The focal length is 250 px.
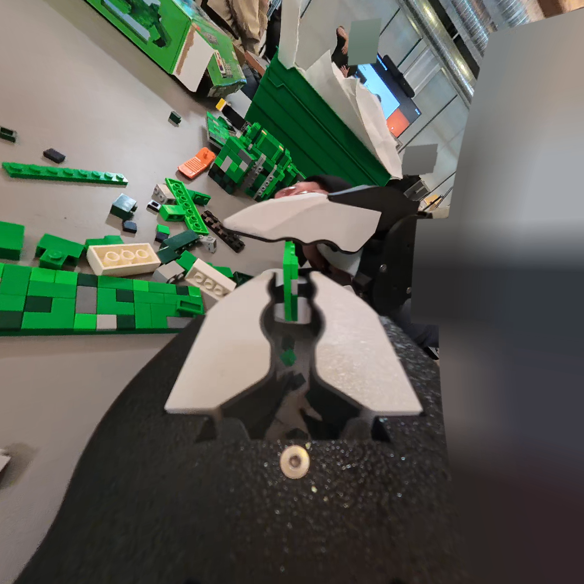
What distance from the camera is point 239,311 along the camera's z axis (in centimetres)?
9.7

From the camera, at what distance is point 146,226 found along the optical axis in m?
0.18

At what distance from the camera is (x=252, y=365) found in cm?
7.5

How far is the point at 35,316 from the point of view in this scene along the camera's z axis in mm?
104

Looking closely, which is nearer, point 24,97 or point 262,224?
point 262,224

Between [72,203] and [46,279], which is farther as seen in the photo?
[72,203]

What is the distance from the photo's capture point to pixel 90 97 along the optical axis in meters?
0.22

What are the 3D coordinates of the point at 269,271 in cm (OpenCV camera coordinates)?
(-1.1, -1.1, 12.4)

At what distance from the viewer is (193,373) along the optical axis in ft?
0.24

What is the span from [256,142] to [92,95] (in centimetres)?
15.6

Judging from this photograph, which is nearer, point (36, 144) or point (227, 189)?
point (36, 144)

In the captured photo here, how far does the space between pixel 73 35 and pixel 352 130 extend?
0.37 m

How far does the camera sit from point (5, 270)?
0.11 m

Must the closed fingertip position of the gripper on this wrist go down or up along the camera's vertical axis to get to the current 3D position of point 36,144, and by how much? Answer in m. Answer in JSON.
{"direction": "up", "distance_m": 0.086}

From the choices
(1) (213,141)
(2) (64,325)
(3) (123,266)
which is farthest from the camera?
(1) (213,141)

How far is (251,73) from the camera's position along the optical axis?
122.4 cm

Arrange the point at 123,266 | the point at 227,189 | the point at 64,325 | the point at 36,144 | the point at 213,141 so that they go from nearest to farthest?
the point at 64,325 → the point at 123,266 → the point at 36,144 → the point at 227,189 → the point at 213,141

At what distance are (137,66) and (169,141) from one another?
0.15 m

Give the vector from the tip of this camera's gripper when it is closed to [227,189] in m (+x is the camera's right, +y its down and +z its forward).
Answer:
(-0.075, -0.109, 0.140)

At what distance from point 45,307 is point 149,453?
0.10 m

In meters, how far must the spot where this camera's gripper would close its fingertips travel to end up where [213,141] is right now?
0.26

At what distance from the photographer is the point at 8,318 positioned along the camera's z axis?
3.86 inches

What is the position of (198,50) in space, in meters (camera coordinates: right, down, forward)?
(-0.133, -0.342, 0.347)

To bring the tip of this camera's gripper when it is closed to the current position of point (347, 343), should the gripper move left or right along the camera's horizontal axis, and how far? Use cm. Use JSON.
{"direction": "right", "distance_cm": 1.9}

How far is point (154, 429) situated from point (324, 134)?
495 millimetres

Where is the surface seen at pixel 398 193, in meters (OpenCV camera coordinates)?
(0.065, -0.060, 0.150)

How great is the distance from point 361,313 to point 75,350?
12.8cm
